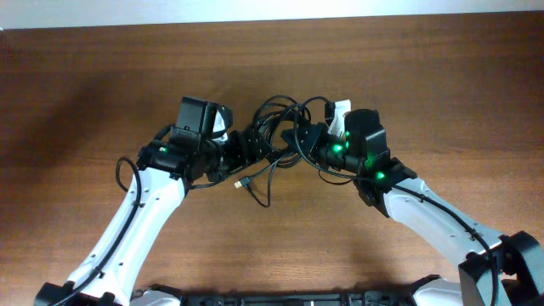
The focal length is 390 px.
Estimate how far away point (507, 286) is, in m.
0.472
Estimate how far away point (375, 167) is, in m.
0.656
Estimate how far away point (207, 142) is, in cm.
66.1
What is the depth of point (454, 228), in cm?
49.0
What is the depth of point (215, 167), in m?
0.662
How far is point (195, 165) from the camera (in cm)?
55.1
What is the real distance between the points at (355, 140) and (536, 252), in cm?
28.9
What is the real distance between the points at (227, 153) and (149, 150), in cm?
16.4
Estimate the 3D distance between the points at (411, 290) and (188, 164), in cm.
45.5
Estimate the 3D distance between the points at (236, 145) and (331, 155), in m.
0.174
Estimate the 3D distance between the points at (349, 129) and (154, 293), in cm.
43.5
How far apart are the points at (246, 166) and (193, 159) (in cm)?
15.0
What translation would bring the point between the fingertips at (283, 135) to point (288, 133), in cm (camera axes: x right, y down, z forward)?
1.0, -0.5, -1.1
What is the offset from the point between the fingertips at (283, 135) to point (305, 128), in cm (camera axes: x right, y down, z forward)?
4.2, -1.2, -3.7
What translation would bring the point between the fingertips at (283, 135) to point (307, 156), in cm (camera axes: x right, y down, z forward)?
4.2, 4.3, -7.3
